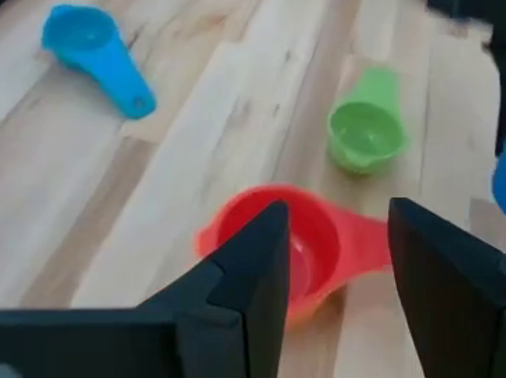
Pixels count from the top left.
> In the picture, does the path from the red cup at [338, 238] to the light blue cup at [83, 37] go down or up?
Up
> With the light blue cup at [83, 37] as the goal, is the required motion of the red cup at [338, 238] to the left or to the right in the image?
Left
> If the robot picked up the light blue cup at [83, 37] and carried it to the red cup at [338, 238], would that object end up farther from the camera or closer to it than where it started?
Closer
